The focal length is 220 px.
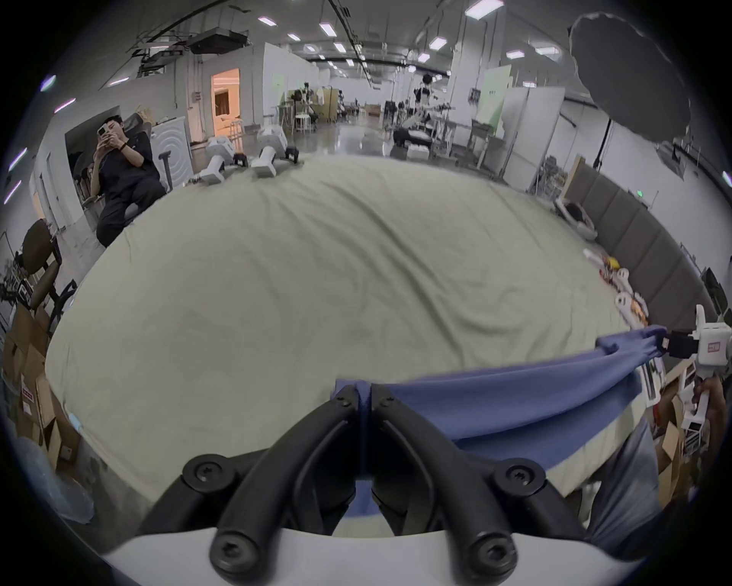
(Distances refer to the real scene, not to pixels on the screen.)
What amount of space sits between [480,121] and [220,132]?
6.748 metres

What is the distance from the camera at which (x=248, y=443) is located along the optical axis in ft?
0.524

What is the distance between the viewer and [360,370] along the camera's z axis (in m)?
0.229

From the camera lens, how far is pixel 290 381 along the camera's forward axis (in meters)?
0.211

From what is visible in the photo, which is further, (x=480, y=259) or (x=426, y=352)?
(x=480, y=259)

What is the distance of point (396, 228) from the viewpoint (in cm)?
43.2

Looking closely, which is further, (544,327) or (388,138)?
(388,138)

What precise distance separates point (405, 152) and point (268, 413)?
396.4 cm

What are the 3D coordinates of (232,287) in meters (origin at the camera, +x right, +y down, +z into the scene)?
(-0.201, -0.010, 0.288)

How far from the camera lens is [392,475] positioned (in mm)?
68

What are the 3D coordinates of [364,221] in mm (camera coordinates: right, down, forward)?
(-2, -152, 440)

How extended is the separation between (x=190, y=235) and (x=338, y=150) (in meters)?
3.385

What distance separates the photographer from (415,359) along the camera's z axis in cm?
24.3

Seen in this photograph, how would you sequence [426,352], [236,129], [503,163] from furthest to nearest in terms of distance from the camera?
[236,129] → [503,163] → [426,352]

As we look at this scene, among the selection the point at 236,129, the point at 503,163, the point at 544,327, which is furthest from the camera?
the point at 236,129

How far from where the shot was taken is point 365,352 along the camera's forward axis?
0.244 meters

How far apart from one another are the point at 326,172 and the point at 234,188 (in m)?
0.311

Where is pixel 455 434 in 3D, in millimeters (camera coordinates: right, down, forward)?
(55, 86, 108)

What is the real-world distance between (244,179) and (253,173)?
0.224 ft

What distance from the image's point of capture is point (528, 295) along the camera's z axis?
34.4 centimetres

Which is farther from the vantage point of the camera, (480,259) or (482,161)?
(482,161)

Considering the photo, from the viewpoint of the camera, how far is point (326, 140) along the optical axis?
346.4cm

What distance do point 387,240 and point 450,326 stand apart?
20.4cm
